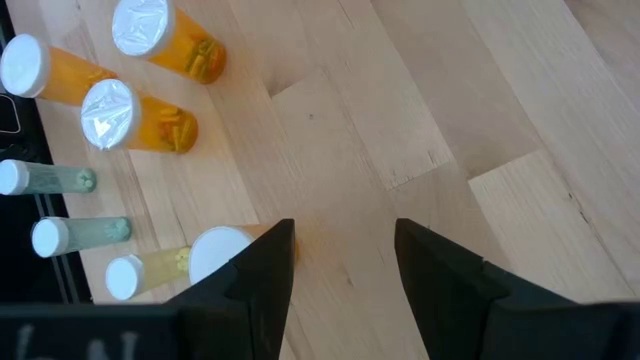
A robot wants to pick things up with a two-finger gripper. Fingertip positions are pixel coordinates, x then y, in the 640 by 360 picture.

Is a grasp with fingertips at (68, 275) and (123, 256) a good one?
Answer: No

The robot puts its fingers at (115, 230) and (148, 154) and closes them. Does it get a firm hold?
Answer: No

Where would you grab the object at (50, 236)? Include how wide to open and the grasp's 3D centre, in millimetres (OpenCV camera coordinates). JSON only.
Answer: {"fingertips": [[72, 267], [105, 199]], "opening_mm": 63, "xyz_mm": [-178, 41, 247]}

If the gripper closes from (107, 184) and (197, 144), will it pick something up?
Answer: No

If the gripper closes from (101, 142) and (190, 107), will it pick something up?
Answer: Yes

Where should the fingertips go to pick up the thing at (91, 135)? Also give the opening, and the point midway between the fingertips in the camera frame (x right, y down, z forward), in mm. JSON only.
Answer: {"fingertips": [[134, 166], [140, 80]], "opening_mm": 62, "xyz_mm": [-130, -41, 230]}

